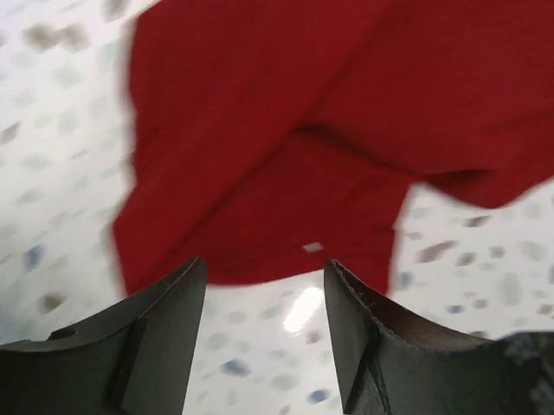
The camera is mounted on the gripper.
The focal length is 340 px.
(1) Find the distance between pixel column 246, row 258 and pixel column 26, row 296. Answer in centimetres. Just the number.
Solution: 18
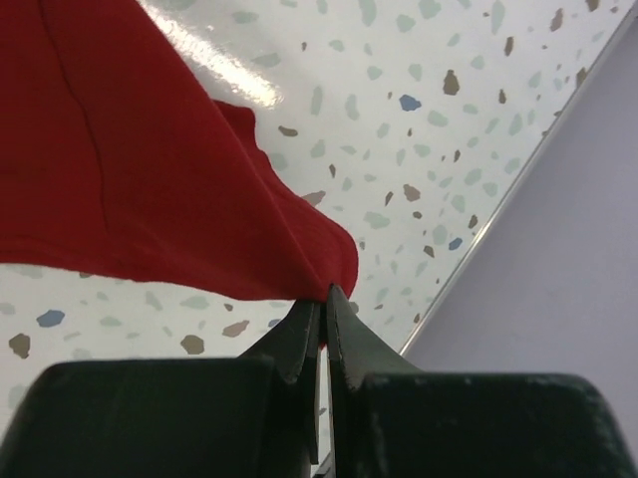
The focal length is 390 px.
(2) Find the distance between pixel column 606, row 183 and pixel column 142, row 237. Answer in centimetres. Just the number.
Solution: 39
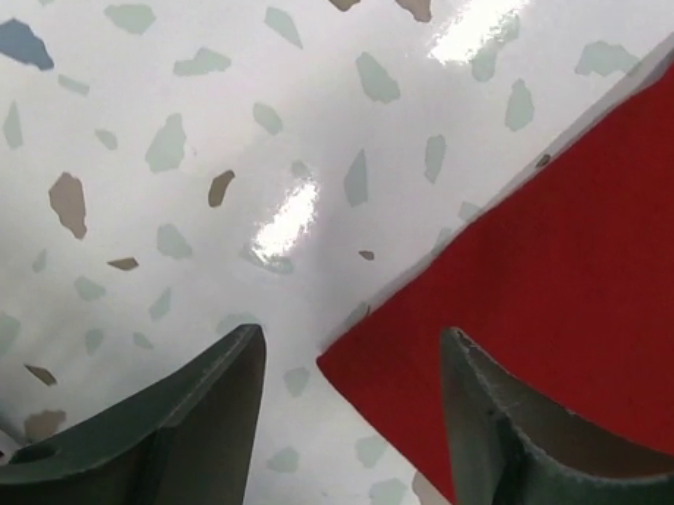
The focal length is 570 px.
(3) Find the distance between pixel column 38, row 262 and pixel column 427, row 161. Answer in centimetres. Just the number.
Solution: 14
